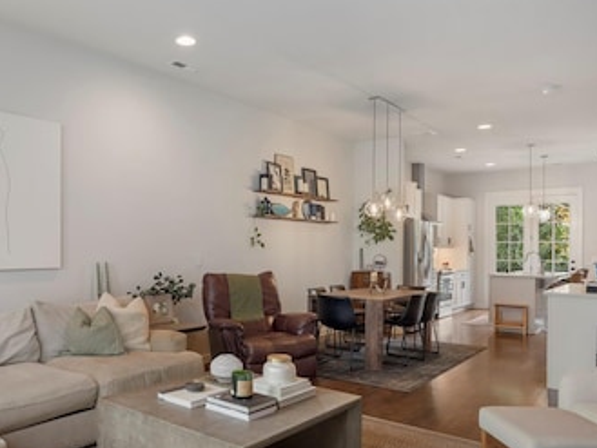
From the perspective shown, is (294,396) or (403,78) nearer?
(294,396)

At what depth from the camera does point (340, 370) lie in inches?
211

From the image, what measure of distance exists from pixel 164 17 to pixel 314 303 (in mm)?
3677

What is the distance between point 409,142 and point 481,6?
4.41 metres

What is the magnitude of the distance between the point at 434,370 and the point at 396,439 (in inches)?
84.2

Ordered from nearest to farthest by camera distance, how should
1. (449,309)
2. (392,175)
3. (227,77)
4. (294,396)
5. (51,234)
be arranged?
(294,396) < (51,234) < (227,77) < (392,175) < (449,309)

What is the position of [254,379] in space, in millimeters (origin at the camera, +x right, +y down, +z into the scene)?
(-239, 824, 2791)

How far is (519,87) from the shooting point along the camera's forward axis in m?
5.69

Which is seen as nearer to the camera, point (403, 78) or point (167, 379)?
point (167, 379)

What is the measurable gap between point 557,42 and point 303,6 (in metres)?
2.11

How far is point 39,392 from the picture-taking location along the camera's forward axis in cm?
279

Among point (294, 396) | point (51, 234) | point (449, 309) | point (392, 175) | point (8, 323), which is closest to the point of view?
point (294, 396)

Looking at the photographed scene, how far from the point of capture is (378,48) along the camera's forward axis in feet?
14.8

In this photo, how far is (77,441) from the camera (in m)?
2.95

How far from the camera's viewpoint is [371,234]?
7.85m

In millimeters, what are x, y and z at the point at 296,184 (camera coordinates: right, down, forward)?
(-57, -486, 6778)

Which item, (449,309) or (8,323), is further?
(449,309)

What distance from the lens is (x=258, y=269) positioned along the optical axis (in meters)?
6.18

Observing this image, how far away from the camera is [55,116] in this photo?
405 cm

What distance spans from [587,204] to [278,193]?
256 inches

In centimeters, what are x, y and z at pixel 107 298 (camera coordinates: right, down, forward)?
(-148, 58, 399)

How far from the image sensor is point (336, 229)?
7.73 meters

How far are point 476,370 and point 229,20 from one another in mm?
4072
